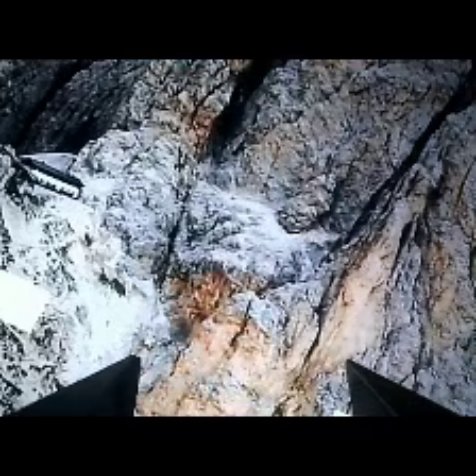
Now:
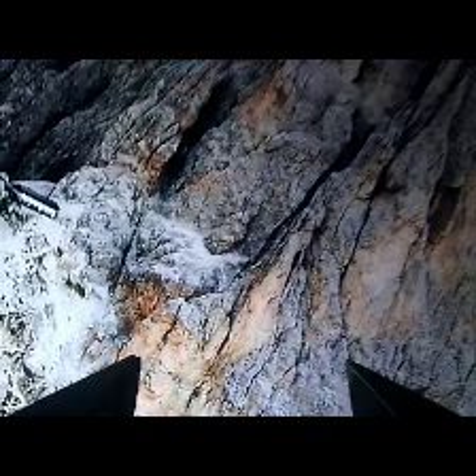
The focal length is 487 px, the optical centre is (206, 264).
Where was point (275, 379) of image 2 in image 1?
hidden
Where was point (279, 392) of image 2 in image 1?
hidden
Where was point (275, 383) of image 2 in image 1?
hidden
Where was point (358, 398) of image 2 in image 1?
on the gripper
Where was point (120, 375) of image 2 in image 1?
on the gripper
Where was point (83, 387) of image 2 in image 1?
on the gripper
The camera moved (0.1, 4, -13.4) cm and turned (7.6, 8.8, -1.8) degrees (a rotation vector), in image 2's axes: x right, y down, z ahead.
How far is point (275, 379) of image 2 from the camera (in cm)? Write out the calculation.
In image 1: hidden, so can't triangulate
Estimated depth: about 48.4 cm
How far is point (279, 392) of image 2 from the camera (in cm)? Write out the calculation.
In image 1: hidden, so can't triangulate
Estimated depth: about 48.5 cm
